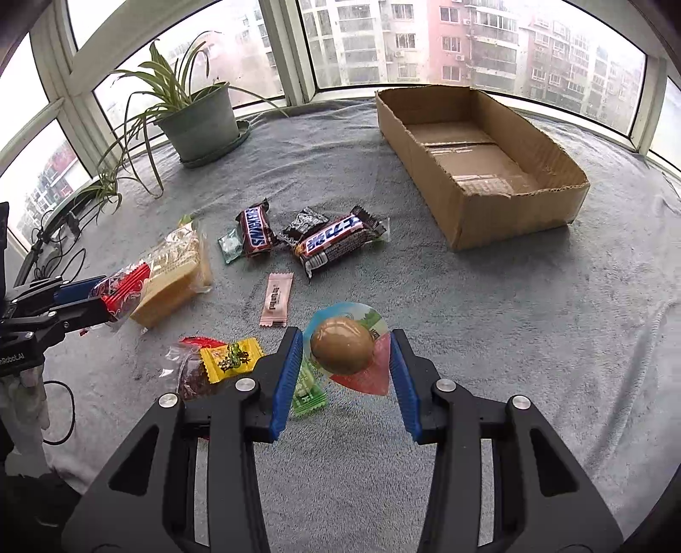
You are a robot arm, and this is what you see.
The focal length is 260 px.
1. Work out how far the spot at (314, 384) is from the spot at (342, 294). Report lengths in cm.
about 7.2 centimetres
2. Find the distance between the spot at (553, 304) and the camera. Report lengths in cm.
about 16.2 centimetres
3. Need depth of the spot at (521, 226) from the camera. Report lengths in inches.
about 7.3 inches
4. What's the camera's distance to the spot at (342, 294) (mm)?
about 201 millimetres
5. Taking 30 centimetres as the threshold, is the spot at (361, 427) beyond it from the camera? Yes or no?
no
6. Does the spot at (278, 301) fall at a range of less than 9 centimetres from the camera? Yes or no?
no
